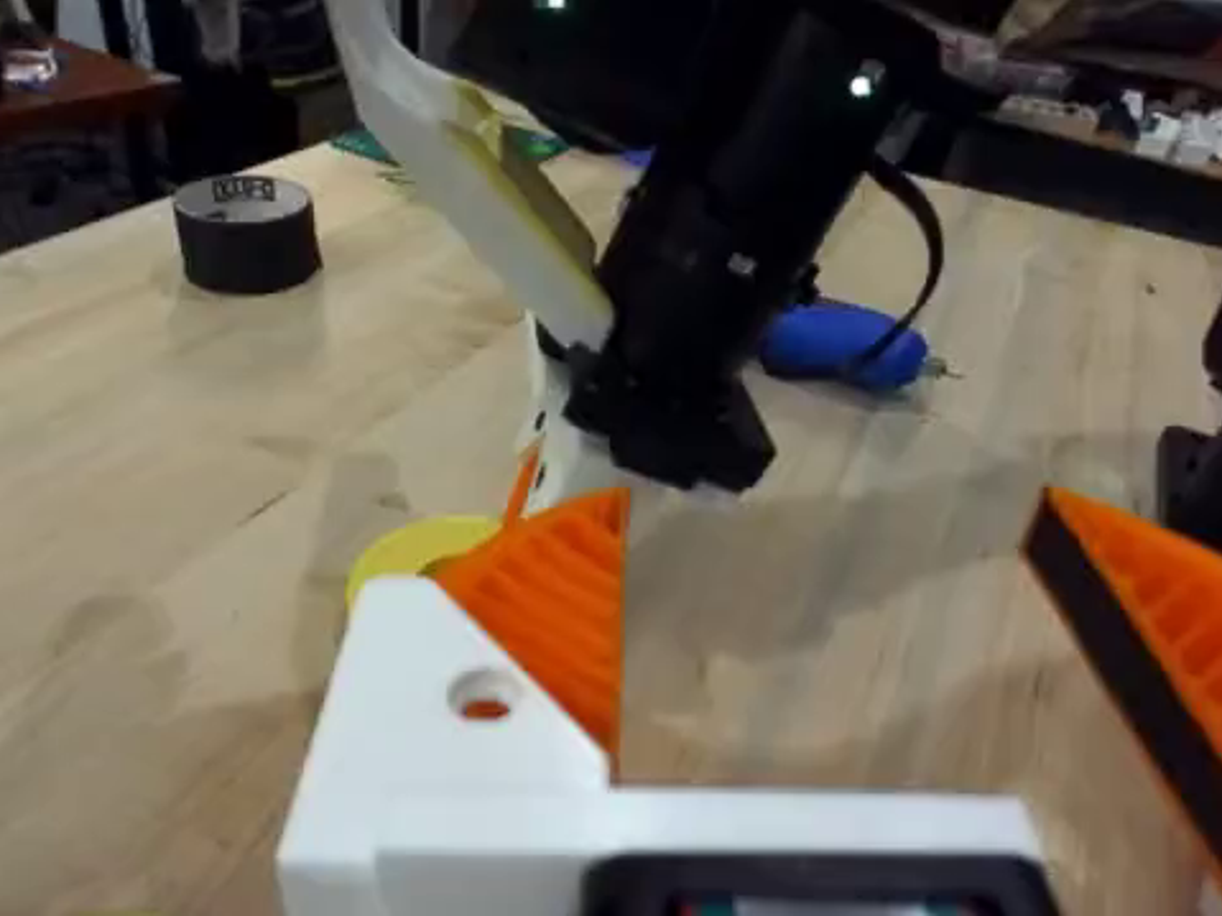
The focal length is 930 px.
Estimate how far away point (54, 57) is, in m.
1.27
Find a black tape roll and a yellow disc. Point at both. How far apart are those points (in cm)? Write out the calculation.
Black tape roll: pixel (243, 215), depth ≈ 57.3 cm
Yellow disc: pixel (432, 542), depth ≈ 39.3 cm
Offset in the image plane ≈ 23.9 cm
Depth offset = 57.3 − 39.3 = 18.0 cm
Distance = √(offset in the image plane² + depth offset²) = √(23.9² + 18.0²) = 29.9 cm
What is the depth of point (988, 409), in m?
0.56
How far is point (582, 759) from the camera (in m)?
0.12
